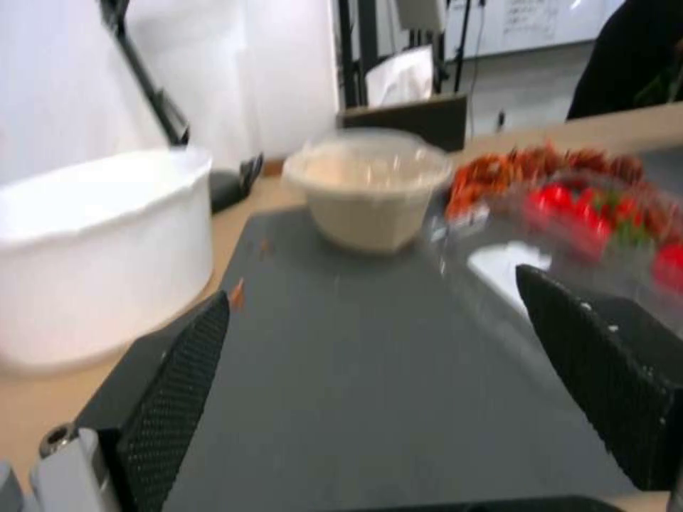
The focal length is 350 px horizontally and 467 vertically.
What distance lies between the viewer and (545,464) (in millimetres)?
191

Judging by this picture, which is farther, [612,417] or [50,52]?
[50,52]

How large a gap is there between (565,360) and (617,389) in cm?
1.8

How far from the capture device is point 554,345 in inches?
3.84

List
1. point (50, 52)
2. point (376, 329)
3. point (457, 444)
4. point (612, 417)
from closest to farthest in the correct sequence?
point (612, 417)
point (457, 444)
point (376, 329)
point (50, 52)

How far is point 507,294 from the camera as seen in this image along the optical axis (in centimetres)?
31.4

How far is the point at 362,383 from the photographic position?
10.58 inches

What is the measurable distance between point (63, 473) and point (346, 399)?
0.211 m

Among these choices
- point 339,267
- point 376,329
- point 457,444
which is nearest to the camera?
point 457,444

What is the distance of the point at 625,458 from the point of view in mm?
74

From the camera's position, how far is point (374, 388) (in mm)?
263

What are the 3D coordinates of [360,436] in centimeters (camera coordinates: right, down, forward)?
(1.3, 8.8, 23.2)

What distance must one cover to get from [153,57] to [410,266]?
1.664ft

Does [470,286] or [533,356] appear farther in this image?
[470,286]

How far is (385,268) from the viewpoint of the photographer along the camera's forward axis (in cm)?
39.0

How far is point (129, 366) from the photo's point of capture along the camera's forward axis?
0.084 m

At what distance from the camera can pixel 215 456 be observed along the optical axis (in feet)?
0.759

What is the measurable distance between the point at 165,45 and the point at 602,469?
68.1 cm

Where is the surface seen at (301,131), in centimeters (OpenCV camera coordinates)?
(-7.4, -18.2, 64.4)

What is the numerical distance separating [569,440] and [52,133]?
2.492 feet

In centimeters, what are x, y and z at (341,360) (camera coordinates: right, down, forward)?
(0.1, 6.3, 29.2)

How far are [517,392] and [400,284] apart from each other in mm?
150
